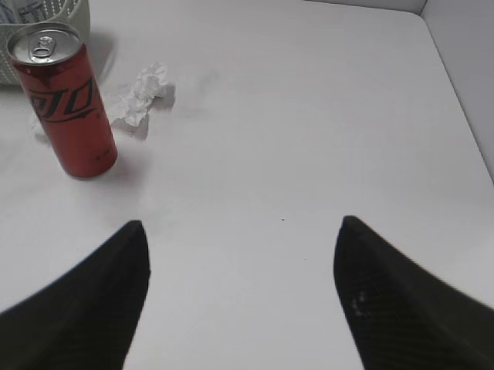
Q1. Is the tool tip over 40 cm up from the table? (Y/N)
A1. N

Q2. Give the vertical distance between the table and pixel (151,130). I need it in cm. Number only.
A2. 0.0

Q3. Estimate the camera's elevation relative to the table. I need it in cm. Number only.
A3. 31.5

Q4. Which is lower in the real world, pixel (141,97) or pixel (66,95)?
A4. pixel (141,97)

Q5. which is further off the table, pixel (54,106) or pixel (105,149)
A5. pixel (54,106)

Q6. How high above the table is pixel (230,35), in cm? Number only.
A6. 0.0

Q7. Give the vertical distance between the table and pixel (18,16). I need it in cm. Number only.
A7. 2.1

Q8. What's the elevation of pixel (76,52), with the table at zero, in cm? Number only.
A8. 13.8

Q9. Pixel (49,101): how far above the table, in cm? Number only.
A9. 10.5

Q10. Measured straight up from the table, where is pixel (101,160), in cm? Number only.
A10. 1.9

